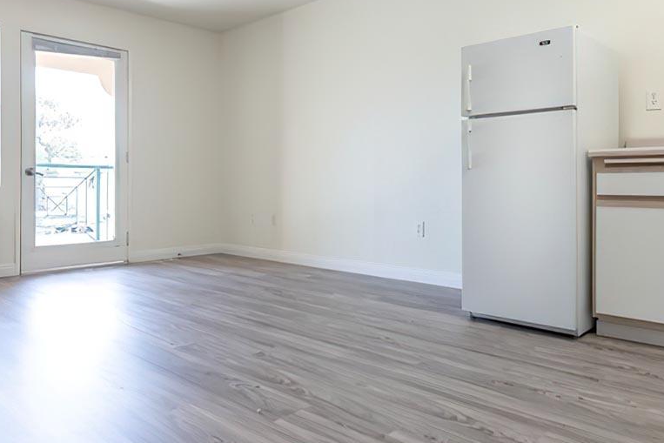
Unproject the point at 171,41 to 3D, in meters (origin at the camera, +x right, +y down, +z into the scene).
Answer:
(-1.78, -1.99, 5.48)

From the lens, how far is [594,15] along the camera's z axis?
3.07 m

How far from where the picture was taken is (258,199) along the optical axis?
5576 mm

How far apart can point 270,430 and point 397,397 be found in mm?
497

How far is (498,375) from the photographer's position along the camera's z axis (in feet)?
6.88

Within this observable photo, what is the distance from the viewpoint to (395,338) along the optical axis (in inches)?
102

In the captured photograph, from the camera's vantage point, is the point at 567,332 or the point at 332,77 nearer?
the point at 567,332

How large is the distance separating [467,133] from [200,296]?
2.10 metres

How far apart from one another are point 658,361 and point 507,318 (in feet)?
2.38

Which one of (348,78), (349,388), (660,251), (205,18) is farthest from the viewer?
(205,18)

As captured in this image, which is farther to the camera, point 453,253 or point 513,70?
point 453,253

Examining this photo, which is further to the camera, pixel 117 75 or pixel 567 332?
pixel 117 75

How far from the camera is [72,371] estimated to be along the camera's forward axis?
215 centimetres

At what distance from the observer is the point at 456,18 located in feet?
12.3

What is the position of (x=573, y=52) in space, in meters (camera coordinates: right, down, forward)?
(1.22, -0.85, 2.50)

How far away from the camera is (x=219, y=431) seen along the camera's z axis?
5.30ft

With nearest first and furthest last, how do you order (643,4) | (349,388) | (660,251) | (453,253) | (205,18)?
(349,388)
(660,251)
(643,4)
(453,253)
(205,18)

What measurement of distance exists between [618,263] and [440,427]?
148 centimetres

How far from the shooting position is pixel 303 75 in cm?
498

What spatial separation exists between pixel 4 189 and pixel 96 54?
156cm

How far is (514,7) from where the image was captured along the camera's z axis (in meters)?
3.44

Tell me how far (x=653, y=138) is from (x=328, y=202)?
2.71 meters

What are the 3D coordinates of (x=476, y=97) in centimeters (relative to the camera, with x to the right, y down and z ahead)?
(83, -71, 287)
